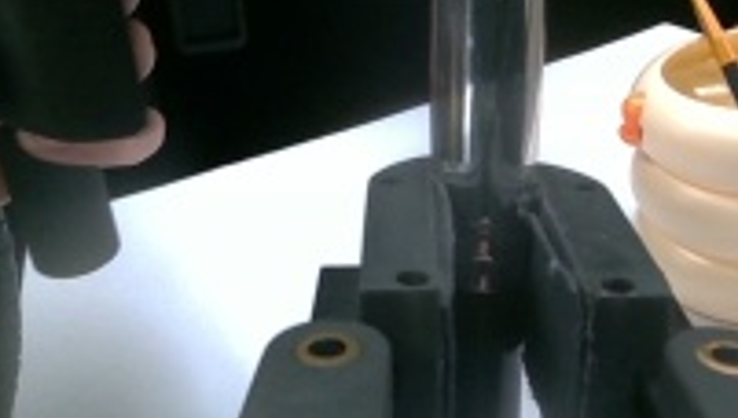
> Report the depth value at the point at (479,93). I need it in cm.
About 8.4 cm
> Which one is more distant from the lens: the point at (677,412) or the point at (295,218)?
The point at (295,218)
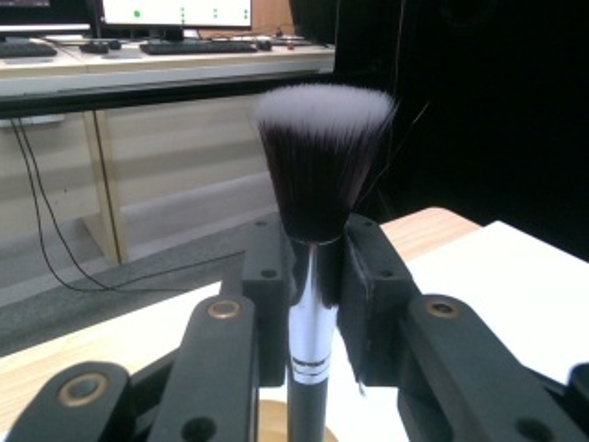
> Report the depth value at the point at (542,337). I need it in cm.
About 40.3 cm
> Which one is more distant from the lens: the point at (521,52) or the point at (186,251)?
The point at (186,251)
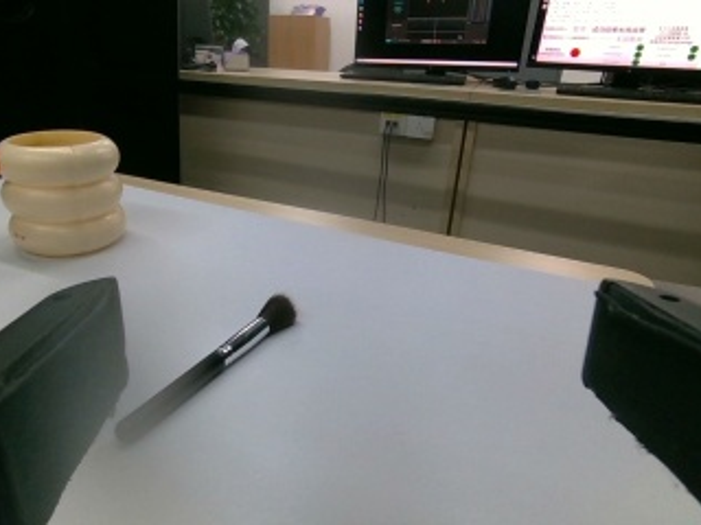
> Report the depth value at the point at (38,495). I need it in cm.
About 5.9 cm
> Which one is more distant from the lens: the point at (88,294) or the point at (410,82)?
The point at (410,82)
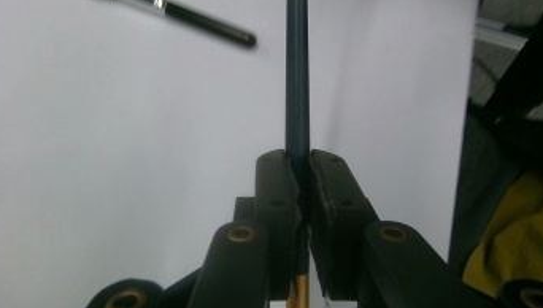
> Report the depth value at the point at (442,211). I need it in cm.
About 22.9 cm
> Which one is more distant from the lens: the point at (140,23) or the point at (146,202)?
The point at (140,23)
